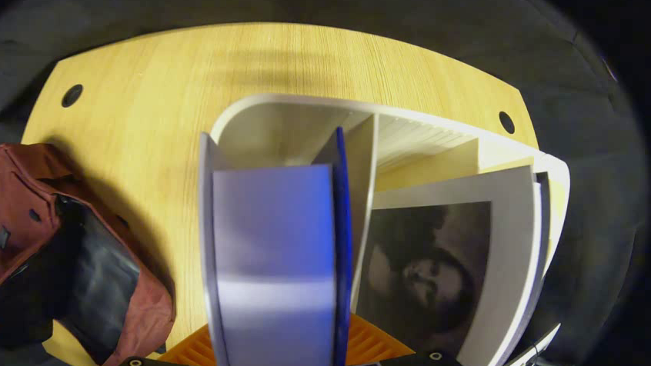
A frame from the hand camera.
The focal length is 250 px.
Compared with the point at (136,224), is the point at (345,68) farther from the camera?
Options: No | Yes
Yes
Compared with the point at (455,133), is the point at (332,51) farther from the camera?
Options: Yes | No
Yes
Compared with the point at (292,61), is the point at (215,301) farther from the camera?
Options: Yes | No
No
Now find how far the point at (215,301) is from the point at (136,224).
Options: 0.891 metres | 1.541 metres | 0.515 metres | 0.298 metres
0.298 metres
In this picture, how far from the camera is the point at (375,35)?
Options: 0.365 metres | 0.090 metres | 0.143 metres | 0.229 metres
0.365 metres
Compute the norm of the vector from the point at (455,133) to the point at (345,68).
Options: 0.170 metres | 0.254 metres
0.254 metres
